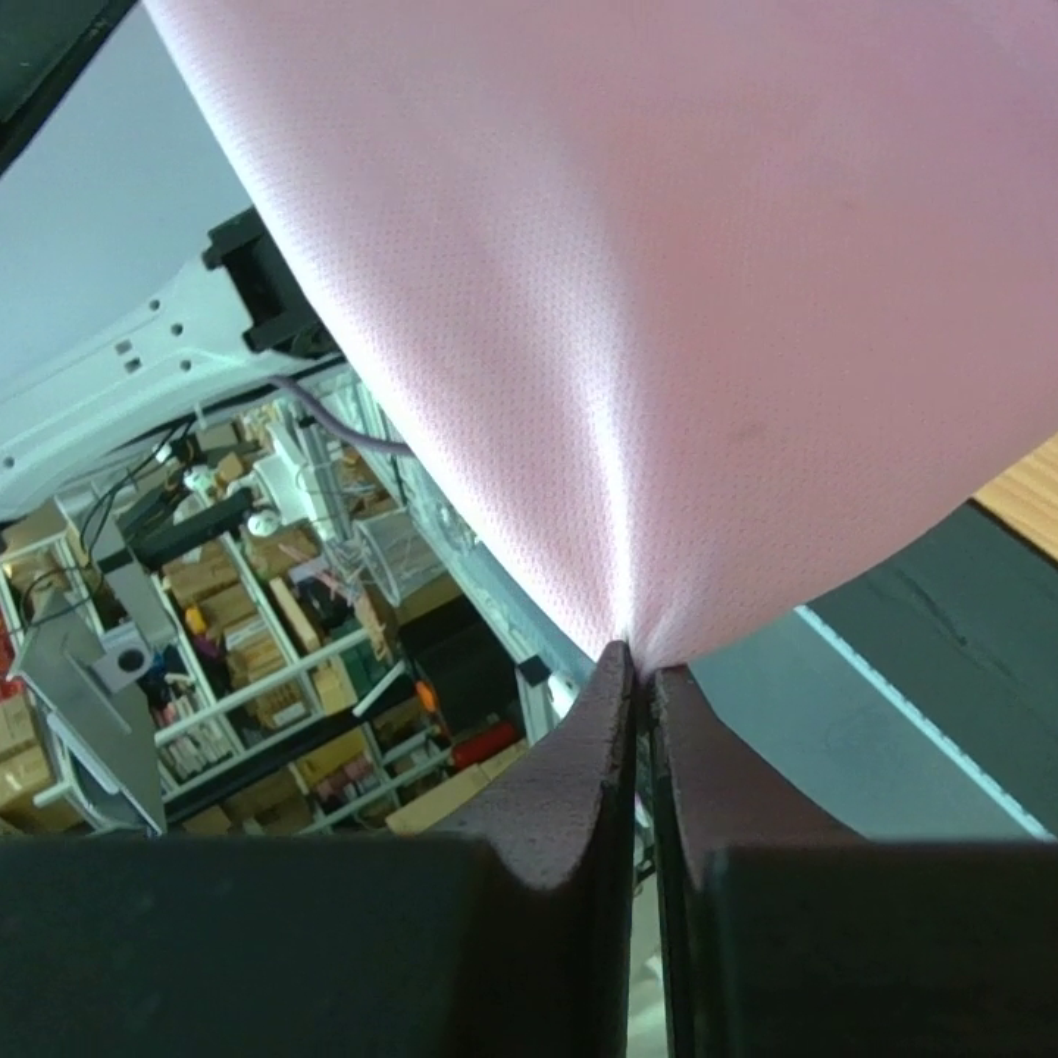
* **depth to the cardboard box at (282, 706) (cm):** 434
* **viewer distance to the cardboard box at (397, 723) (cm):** 444
